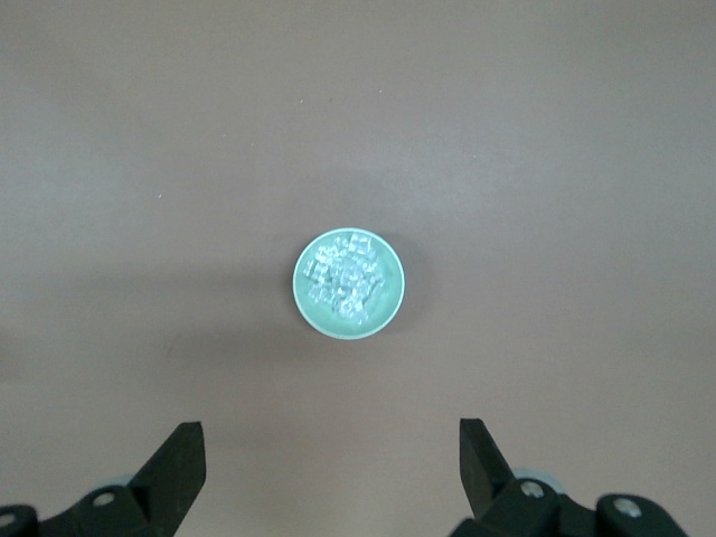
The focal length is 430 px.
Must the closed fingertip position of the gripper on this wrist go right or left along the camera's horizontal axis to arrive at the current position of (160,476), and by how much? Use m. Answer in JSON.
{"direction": "left", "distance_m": 0.043}

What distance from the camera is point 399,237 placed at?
1.868ft

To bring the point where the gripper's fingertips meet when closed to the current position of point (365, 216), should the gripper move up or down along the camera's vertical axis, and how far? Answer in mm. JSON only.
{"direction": "up", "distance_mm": 130}

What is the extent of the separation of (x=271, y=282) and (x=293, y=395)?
159 mm

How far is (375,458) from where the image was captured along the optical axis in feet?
1.985

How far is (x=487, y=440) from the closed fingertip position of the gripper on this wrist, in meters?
0.061

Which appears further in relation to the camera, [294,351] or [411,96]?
[294,351]

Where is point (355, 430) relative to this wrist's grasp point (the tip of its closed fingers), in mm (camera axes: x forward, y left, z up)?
(437, -3, -162)

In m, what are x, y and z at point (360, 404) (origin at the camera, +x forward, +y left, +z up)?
(0.596, 0.000, -0.185)

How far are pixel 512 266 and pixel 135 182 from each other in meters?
0.508

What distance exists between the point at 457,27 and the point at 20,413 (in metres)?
0.782

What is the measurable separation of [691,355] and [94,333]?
81.6 centimetres

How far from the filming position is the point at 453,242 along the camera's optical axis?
57.0cm

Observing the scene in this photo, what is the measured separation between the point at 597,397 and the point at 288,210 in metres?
0.494

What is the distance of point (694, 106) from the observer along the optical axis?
0.548 meters

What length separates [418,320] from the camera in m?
0.582

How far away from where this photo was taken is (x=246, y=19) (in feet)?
1.770

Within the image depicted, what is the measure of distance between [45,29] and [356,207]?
450 mm

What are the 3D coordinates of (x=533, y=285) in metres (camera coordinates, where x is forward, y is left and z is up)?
(0.576, -0.230, -0.021)

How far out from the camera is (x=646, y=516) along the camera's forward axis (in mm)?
91

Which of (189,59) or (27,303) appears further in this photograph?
(27,303)

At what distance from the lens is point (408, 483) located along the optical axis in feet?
2.000

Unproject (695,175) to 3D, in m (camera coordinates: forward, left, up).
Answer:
(0.558, -0.436, 0.124)

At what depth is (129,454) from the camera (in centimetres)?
60.5
